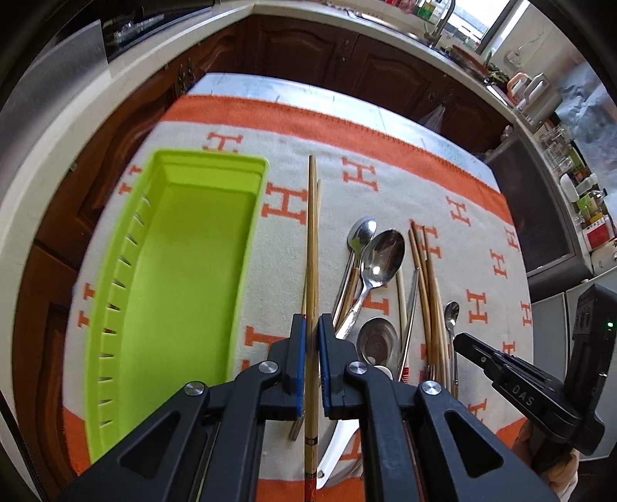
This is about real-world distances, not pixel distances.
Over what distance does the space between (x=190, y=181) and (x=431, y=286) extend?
0.931 feet

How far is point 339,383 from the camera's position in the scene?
0.240 feet

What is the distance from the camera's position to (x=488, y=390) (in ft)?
0.70

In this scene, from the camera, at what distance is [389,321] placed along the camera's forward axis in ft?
0.70

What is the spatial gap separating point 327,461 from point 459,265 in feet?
0.90

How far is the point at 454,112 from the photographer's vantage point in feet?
2.19

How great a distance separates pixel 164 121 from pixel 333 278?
1.020ft

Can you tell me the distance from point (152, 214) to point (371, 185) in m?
0.25

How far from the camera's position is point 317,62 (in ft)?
1.95

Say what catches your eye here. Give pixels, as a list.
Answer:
- bamboo chopstick (311, 247)

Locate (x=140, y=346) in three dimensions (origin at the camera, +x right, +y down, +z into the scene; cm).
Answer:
(-14.2, 7.3, 15.6)

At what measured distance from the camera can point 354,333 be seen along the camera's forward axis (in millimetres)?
207

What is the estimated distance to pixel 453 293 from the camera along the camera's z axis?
0.821 ft

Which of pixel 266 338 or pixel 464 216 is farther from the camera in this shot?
pixel 464 216

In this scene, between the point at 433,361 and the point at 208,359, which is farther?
the point at 433,361

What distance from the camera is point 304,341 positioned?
9.6cm

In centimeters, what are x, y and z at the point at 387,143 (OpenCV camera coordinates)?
(12.5, -18.2, 32.1)
